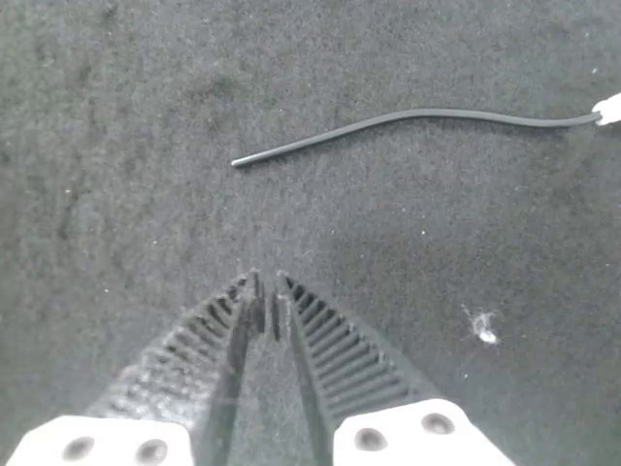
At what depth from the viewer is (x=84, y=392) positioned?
0.522ft

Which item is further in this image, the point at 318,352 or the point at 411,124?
the point at 411,124

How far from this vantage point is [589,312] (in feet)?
0.48

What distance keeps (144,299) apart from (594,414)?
0.16 m

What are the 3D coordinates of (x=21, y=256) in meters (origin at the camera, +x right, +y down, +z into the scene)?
(-0.106, 0.011, 0.165)

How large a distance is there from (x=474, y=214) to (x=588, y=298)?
0.05 meters

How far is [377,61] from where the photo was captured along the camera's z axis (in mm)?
159

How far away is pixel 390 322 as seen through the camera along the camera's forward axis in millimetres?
151

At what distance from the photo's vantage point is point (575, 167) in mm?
151

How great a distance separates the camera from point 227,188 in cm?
16.0

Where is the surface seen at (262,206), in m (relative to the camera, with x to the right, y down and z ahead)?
(-0.015, -0.007, 0.158)

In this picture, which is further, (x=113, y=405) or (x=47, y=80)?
(x=47, y=80)

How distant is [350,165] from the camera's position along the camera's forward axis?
0.515ft

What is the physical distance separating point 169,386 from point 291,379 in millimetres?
73

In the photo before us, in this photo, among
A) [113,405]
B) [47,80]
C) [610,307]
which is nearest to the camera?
[113,405]

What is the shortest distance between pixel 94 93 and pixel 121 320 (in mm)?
86

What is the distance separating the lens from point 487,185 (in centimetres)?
15.3

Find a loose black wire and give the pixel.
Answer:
[387, 117]
